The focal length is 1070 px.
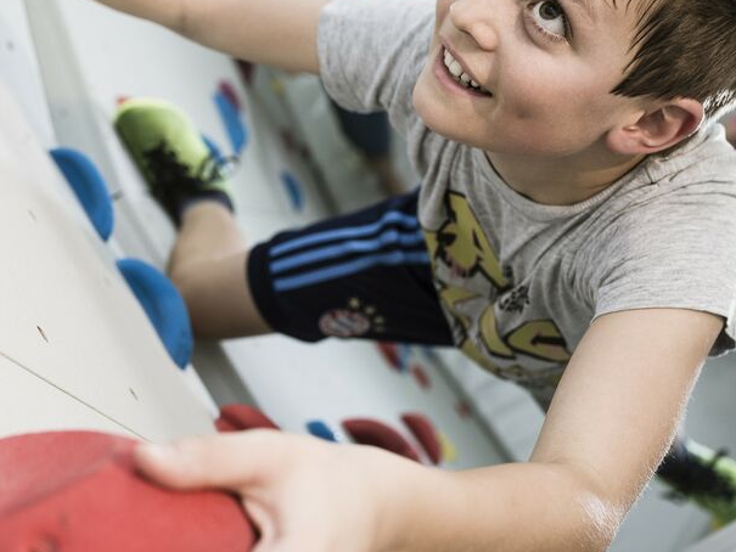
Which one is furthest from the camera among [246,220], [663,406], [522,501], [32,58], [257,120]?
[257,120]

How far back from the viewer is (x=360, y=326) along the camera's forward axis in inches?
45.5

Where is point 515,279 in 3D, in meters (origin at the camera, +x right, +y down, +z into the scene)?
(0.12, 0.00, 0.90)

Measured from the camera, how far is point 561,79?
66 centimetres

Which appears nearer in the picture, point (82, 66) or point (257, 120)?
point (82, 66)

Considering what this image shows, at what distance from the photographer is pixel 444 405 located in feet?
5.77

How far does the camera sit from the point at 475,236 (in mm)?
920

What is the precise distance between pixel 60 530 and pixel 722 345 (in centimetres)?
53

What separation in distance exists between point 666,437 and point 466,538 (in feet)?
0.69

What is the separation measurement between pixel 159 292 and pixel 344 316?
245 millimetres

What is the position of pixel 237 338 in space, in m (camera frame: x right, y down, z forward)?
(-0.14, 0.07, 1.17)

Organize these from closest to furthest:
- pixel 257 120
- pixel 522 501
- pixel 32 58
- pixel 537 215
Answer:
pixel 522 501 → pixel 537 215 → pixel 32 58 → pixel 257 120

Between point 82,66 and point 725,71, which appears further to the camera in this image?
point 82,66

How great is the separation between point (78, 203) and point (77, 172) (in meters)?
0.05

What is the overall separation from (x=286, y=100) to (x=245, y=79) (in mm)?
223

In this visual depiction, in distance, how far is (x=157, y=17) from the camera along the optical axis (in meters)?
0.90

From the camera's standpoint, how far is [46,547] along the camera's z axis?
0.36 metres

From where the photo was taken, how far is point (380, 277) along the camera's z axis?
1.11m

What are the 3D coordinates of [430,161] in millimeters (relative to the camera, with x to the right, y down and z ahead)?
(53, -100, 935)

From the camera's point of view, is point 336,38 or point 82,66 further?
point 82,66

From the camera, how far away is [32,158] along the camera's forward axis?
850 millimetres

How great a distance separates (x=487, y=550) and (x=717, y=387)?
5.16ft

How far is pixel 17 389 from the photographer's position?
492mm
